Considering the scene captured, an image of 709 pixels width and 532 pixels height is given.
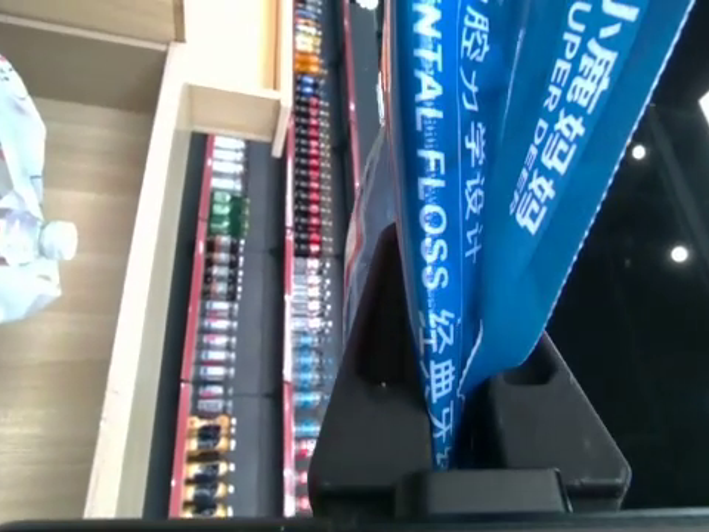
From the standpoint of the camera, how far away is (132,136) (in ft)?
2.929

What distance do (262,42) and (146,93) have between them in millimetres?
314

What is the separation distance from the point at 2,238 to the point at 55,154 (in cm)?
37.6

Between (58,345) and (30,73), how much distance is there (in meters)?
0.468

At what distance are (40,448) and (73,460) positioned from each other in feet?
0.133

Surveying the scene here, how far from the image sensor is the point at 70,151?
0.834m

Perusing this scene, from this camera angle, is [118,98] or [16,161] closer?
[16,161]

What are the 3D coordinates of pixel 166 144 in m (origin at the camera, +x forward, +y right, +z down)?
(0.687, -0.261, -0.170)

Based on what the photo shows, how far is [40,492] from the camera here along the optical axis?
60.8cm

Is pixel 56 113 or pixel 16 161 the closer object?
pixel 16 161

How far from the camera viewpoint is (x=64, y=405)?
2.166ft

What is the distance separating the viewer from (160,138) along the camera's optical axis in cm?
68.5

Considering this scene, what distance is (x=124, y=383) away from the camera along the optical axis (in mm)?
502

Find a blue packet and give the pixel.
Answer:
[508,163]

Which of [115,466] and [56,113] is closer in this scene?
[115,466]

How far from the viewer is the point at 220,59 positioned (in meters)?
1.013

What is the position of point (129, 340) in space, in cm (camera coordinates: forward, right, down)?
(52.3, -23.7, 7.9)

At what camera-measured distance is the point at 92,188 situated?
2.672ft
